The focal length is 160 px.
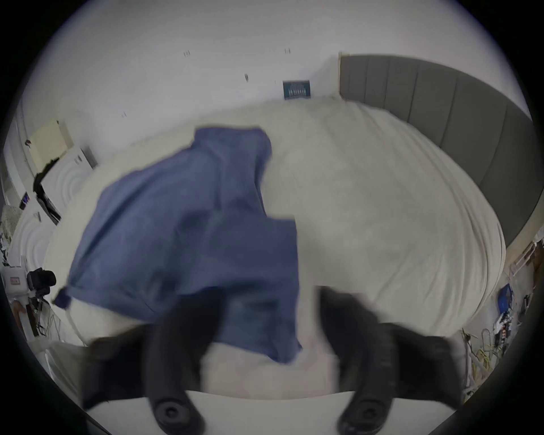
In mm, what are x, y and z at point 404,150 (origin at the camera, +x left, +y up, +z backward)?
(-331, 169, -290)

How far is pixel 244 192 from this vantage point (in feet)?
0.84

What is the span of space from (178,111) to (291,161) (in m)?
1.05

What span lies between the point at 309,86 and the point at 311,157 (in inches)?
35.90

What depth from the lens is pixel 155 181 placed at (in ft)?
1.07

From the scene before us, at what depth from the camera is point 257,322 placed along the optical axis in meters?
0.15

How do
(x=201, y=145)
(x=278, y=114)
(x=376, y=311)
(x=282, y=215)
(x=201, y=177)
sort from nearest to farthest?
1. (x=376, y=311)
2. (x=282, y=215)
3. (x=201, y=177)
4. (x=201, y=145)
5. (x=278, y=114)

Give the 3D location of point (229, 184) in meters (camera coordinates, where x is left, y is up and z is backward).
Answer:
(0.076, 0.059, -0.275)

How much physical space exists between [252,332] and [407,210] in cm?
28.0

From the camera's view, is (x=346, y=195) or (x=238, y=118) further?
(x=238, y=118)

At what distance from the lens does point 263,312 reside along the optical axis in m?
0.15

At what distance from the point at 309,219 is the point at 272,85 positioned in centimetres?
102.6

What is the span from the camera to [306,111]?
1.716ft

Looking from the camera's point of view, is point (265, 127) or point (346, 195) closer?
point (346, 195)

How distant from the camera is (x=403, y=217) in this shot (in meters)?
0.20

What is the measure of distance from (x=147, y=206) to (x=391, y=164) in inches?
20.84

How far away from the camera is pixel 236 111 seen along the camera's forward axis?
0.71 meters

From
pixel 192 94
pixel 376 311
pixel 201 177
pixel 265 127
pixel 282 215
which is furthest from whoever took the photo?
pixel 192 94

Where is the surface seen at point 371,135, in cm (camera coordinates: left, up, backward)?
(-27.4, 22.8, -35.0)

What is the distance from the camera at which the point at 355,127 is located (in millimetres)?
386

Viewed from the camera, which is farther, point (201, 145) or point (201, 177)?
point (201, 145)

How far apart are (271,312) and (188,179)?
0.30 meters

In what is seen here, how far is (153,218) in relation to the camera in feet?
0.83
